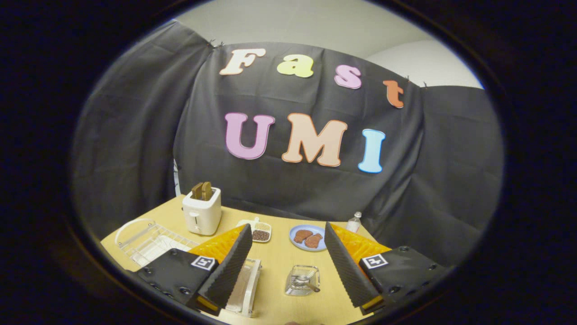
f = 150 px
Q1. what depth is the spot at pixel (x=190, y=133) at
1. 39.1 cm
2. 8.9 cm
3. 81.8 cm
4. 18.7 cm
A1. 3. 81.8 cm

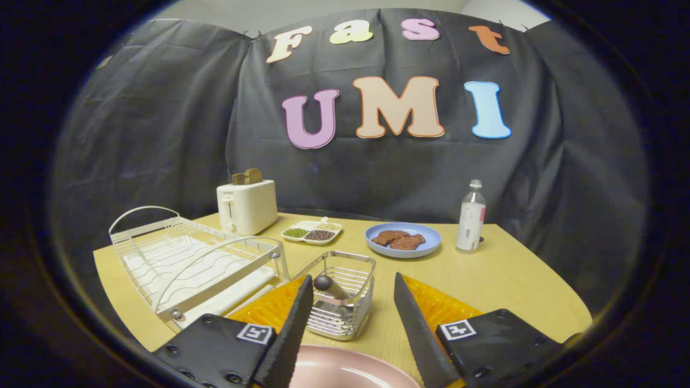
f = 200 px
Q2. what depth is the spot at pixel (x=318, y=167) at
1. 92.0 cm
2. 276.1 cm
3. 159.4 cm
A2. 1. 92.0 cm

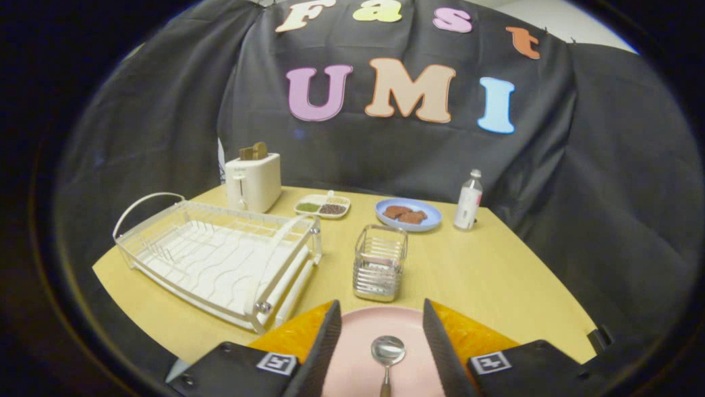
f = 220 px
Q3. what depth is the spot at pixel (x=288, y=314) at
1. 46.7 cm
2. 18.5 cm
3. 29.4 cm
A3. 3. 29.4 cm

